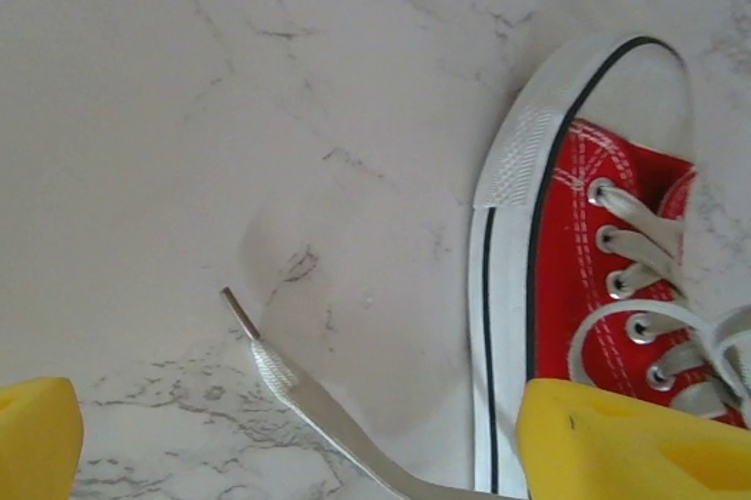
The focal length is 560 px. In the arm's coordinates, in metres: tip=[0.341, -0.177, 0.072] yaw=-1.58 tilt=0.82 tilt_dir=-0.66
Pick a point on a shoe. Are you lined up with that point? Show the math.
Shoe: at (588, 172)
Where the gripper would land if lowered vertically: (172, 365)
Gap right in the image ≈ 0.130 m
Gap up in the image ≈ 0.061 m
Image right, in the arm's axes = (cos(yaw), sin(yaw)) = (cos(-1.58), sin(-1.58)) = (-0.009, -1.000)
Image up, in the arm's axes = (-sin(yaw), cos(yaw)) = (1.000, -0.009)
Move = gap right * image right + gap up * image up = 0.130 * (-0.009, -1.000) + 0.061 * (1.000, -0.009) = (0.060, -0.131) m
New position = tip + move = (0.341, -0.177) + (0.060, -0.131) = (0.401, -0.308) m
Distance to move = sqrt(0.060^2 + (-0.131)^2) = 0.144 m
Lined up (within 0.02 m)? 0.144 >= 0.02, so no
